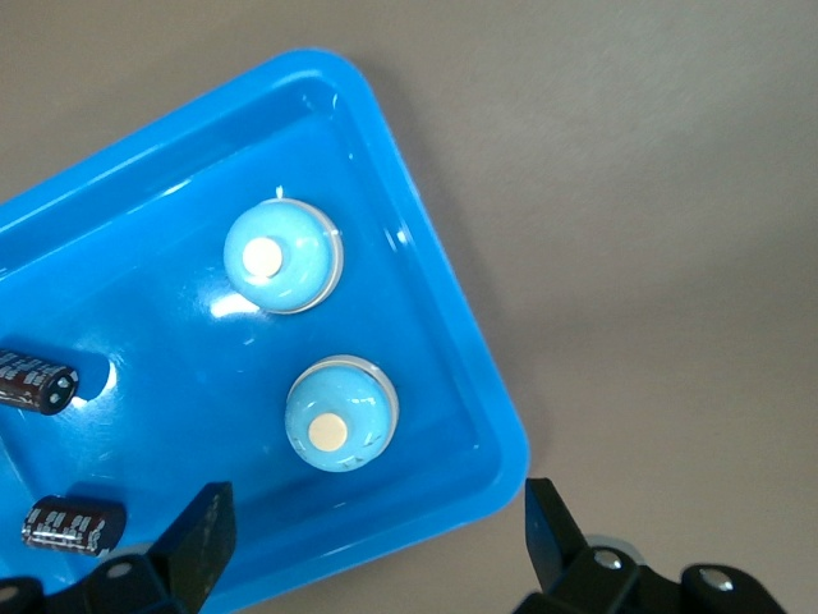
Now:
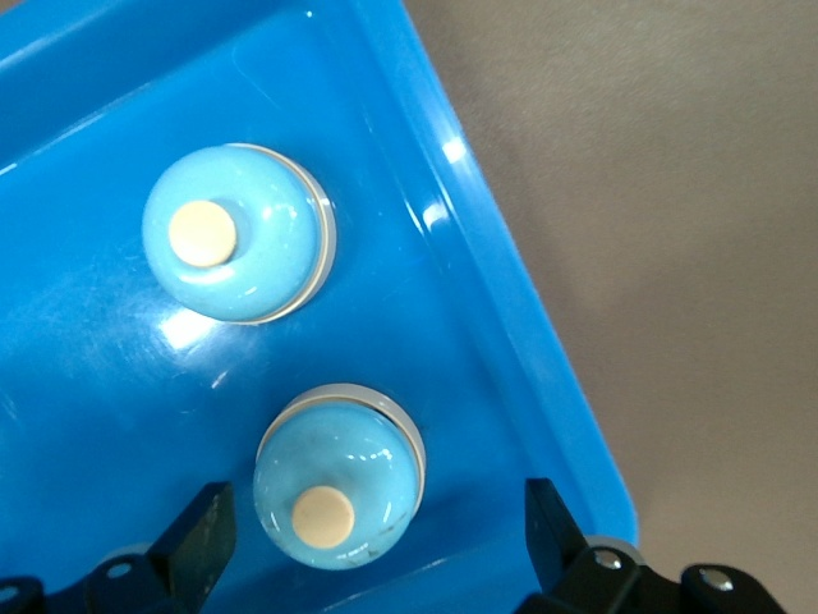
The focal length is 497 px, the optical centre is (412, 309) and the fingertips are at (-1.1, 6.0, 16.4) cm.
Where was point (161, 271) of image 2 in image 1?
[234, 279]
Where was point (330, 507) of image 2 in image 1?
[332, 425]
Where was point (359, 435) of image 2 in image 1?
[354, 387]
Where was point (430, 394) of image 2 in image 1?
[402, 364]
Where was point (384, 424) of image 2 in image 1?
[371, 381]
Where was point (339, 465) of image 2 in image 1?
[340, 403]
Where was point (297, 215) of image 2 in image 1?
[318, 244]
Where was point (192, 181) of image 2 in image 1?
[256, 224]
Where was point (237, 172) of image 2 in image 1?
[282, 219]
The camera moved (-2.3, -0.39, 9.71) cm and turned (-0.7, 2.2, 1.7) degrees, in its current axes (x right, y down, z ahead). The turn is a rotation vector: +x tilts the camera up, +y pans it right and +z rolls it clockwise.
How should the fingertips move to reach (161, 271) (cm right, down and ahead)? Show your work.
Same point in image 1: (234, 279)
Lens distortion: small
Corrected for the turn = (234, 279) rotated by (0.7, -2.2, -1.7) degrees = (211, 278)
Shift in x = 211 − 161 = 50 px
Pixels from centre = 211 − 412 = -201 px
Depth = (focal length × move right − pixels from centre × move ahead) / shift = (497 × (-2.3) − (-201) × 9.71) / 50 = (-1143.1 − (-1951.71)) / 50 = 808.61 / 50 = 16.2 cm
Right of the camera = (x − centre x) × depth / focal length = (161 − 412) × 16.2 / 497 = -8.2 cm
Down from the camera = (y − centre y) × depth / focal length = (271 − 309) × 16.2 / 497 = -1.2 cm
From the fingertips = (right, down, depth) − fingertips = (-8.2, -1.2, 16.2) − (-1.1, 6.0, 16.4) = (-7.1, -7.2, -0.2) cm
Would the fingertips close on that exact spot? no
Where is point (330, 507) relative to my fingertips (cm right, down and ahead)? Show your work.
Same point in image 1: (332, 425)
Lens distortion: small
Corrected for the turn = (332, 425) rotated by (0.7, -2.2, -1.7) degrees = (316, 422)
Shift in y = 422 − 507 = -85 px
Pixels from centre = 422 − 309 = 113 px
Depth = (focal length × move down − pixels from centre × move ahead) / shift = (497 × (-0.39) − 113 × 9.71) / (-85) = (-193.83 − 1097.23) / (-85) = -1291.06 / (-85) = 15.2 cm
Right of the camera = (x − centre x) × depth / focal length = (330 − 412) × 15.2 / 497 = -2.5 cm
Down from the camera = (y − centre y) × depth / focal length = (507 − 309) × 15.2 / 497 = 6.1 cm
From the fingertips = (right, down, depth) − fingertips = (-2.5, 6.1, 15.2) − (-1.1, 6.0, 16.4) = (-1.4, 0.1, -1.2) cm
Would the fingertips close on that exact spot? yes
